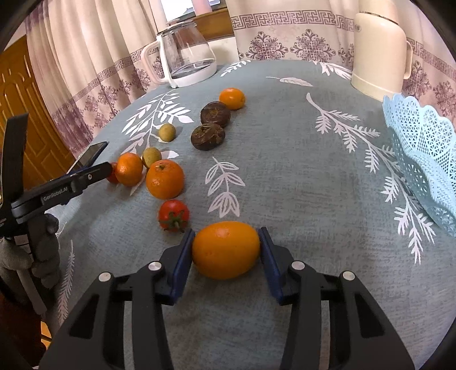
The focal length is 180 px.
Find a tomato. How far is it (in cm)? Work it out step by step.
Position in the image: (173, 213)
Edges: (158, 212), (189, 218)
Size in the image = sqrt((189 - 158)**2 + (218 - 212)**2) = 32 px
Actual size ~ 2.5 cm
Depth = focal length * actual size / size in the image = 180 * 2.5 / 32 = 14.1 cm
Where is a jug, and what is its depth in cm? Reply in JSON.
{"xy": [187, 58], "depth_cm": 37.7}
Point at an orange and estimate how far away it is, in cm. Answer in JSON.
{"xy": [225, 249], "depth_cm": 9.4}
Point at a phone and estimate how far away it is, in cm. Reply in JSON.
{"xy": [87, 158], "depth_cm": 27.5}
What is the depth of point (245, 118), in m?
0.23
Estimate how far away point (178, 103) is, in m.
0.32
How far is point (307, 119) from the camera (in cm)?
19.8
